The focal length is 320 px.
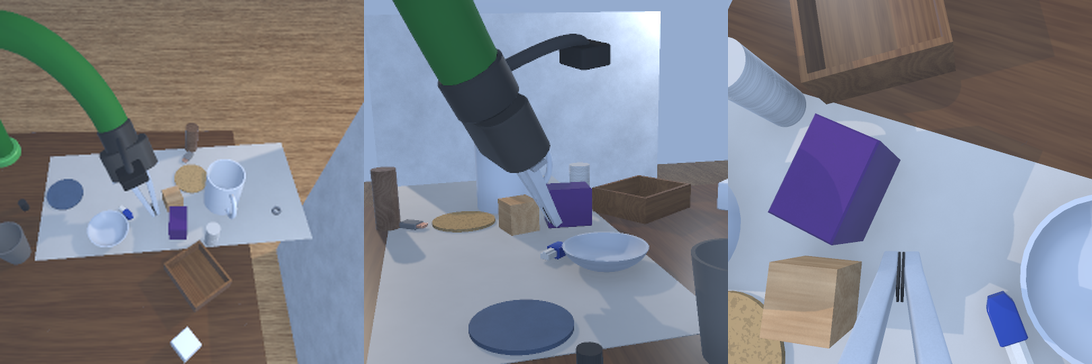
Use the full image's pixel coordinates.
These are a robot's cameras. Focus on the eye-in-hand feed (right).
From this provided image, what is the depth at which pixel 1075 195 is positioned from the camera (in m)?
0.194

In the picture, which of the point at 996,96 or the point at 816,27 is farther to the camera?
the point at 816,27

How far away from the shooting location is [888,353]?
202 millimetres

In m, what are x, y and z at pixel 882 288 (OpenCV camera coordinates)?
(-0.013, 0.052, 0.158)

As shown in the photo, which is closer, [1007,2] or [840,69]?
[840,69]

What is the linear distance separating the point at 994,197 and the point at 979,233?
0.025 metres

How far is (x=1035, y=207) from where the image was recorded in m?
0.197

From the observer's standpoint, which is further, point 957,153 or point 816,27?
point 816,27

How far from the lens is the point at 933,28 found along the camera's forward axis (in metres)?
0.222

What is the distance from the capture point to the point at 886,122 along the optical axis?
8.75 inches

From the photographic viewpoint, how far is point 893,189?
21.5 centimetres

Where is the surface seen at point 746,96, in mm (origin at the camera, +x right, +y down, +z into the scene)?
(-93, -48, 185)

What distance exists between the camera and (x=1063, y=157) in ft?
0.652

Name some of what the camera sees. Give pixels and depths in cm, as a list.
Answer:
- block (835, 183): 16.7 cm
- plug (1008, 326): 17.9 cm
- cylinder (749, 82): 17.9 cm
- cube (811, 300): 17.4 cm
- tray (867, 35): 23.0 cm

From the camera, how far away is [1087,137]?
198 millimetres

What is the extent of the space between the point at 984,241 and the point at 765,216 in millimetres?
151

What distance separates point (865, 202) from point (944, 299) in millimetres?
78

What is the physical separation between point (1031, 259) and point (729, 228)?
195mm
